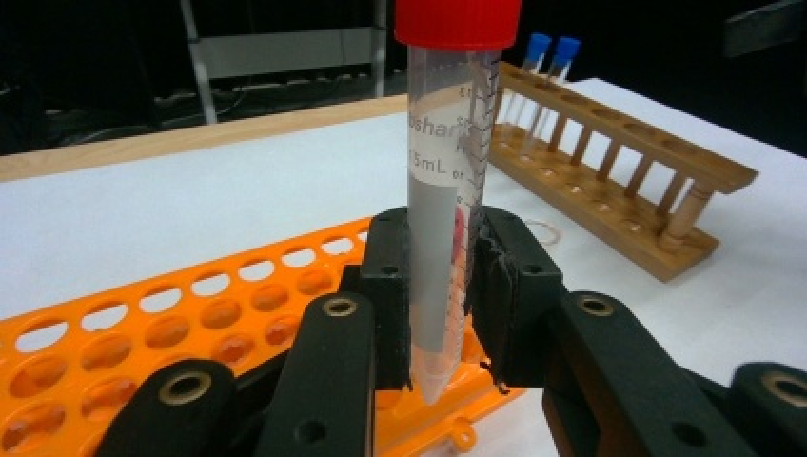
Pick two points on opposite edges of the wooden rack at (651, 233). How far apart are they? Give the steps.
True size ~ 9.0 cm
Edge pixels: (583, 224), (630, 116)
Size in pixels = sqrt((630 - 583)**2 + (224 - 116)**2) = 118 px
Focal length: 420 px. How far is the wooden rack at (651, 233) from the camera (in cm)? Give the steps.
Distance from the camera = focal length * true size / size in pixels = 420 * 9.0 / 118 = 32.0 cm
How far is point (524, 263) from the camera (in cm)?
7.8
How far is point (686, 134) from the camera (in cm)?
51.7
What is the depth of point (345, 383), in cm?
5.5
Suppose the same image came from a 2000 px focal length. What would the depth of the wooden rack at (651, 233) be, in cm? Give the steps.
Distance from the camera = focal length * true size / size in pixels = 2000 * 9.0 / 118 = 152.5 cm
